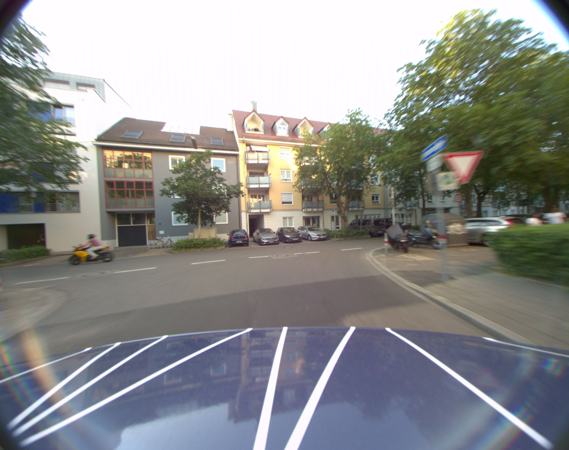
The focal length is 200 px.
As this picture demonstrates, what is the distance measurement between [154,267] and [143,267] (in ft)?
1.71

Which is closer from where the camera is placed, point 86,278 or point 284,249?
point 86,278

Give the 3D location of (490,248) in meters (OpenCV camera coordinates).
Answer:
(5.85, 0.59, 5.72)

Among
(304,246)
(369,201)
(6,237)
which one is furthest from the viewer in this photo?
(369,201)

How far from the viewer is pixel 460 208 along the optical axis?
34536 mm

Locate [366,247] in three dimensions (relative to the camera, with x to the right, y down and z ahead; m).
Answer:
(5.32, 1.34, 13.17)

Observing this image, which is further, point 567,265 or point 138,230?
point 138,230

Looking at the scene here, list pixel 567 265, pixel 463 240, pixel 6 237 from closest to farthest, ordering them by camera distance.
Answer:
pixel 567 265, pixel 463 240, pixel 6 237

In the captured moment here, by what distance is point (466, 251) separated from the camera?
9.50 meters

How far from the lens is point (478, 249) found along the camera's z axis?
10601 millimetres

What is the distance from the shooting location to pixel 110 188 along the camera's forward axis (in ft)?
65.4

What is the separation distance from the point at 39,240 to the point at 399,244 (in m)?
29.0

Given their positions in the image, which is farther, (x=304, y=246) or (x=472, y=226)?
(x=304, y=246)

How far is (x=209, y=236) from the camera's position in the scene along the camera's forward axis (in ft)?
61.6

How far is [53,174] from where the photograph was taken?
1459cm

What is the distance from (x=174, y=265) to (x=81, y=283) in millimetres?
3153

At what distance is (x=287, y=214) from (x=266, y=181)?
4.66 m

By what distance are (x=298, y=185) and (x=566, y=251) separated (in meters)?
22.4

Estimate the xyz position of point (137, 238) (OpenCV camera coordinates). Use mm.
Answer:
(-15836, 1175, 21348)

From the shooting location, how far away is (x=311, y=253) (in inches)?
440

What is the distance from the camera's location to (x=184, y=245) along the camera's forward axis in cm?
1520

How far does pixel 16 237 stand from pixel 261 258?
2358 cm

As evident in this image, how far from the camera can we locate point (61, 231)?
58.7 feet
